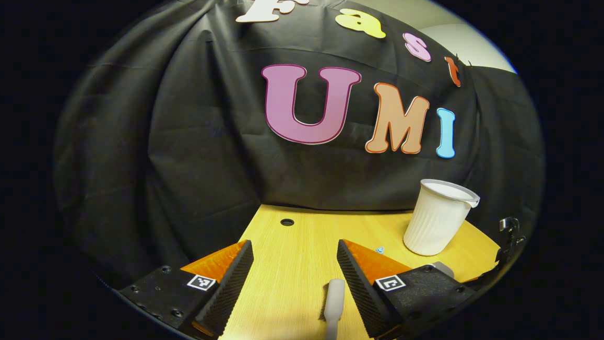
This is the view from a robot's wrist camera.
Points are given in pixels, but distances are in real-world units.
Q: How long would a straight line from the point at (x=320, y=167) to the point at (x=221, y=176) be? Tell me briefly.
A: About 37.4cm apart.
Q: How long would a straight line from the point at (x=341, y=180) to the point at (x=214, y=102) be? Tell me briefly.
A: About 58.2cm apart.
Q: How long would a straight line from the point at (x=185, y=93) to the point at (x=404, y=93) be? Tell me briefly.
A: About 81.3cm apart.
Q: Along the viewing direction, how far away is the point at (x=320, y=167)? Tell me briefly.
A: Roughly 62.1cm.
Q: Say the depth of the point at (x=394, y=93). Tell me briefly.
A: About 50.8cm.
